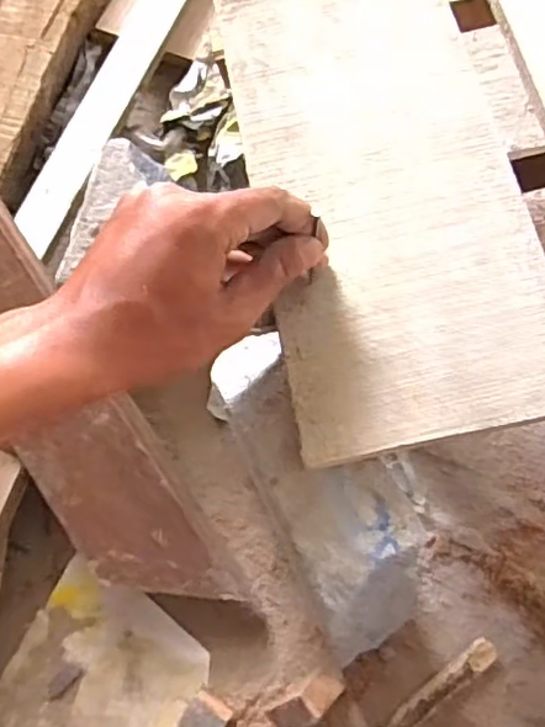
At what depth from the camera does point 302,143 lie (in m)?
0.394

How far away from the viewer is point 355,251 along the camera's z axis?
370 mm

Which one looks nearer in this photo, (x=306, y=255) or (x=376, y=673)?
(x=306, y=255)

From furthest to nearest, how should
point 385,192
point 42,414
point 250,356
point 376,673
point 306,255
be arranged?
point 376,673 → point 250,356 → point 385,192 → point 306,255 → point 42,414

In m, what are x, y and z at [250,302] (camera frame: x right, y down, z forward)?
(-0.009, -0.028, 0.318)

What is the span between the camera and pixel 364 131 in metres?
0.388

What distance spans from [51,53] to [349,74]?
350mm

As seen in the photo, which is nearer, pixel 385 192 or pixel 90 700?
pixel 385 192

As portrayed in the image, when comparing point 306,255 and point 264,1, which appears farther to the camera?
point 264,1

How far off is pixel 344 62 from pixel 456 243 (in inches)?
5.32

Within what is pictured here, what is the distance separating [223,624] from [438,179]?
35.9 centimetres

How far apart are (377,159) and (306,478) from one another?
17.7 cm

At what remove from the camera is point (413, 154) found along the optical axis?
1.246ft

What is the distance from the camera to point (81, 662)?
0.549m

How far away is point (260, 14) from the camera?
1.406 feet

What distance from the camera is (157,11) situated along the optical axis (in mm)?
620

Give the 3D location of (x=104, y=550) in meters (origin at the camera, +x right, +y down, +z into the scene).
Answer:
(-0.118, 0.130, 0.529)

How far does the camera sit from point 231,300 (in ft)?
1.026

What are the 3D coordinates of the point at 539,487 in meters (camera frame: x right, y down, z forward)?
(0.202, 0.092, 0.534)

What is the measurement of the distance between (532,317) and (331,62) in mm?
194

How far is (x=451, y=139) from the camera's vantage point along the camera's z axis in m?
0.380

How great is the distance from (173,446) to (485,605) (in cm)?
26.0

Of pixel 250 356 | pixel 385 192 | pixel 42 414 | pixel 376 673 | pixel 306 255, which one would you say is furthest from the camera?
pixel 376 673
